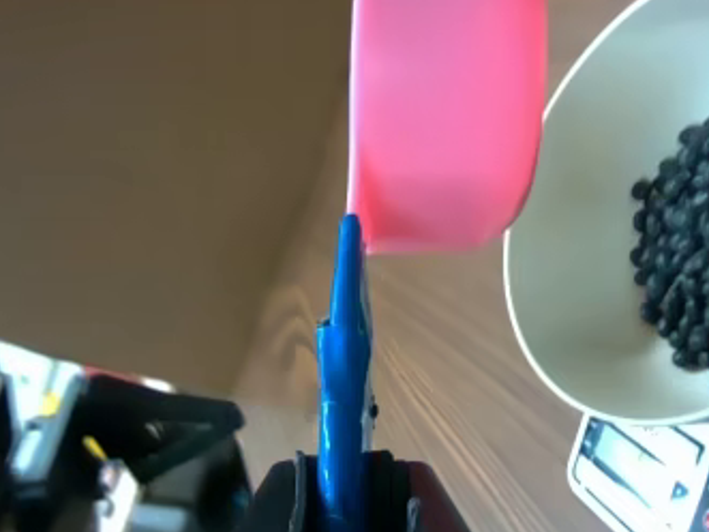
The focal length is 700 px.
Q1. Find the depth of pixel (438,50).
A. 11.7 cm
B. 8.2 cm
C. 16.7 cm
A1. A

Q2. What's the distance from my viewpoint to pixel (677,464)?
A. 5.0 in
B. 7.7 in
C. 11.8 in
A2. C

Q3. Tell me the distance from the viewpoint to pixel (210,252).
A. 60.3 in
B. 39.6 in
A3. B

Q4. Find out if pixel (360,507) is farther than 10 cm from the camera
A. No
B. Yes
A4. A

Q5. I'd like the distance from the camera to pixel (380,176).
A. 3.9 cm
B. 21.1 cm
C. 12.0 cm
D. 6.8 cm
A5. C

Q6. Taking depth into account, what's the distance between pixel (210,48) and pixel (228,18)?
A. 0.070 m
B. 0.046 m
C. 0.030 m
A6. B

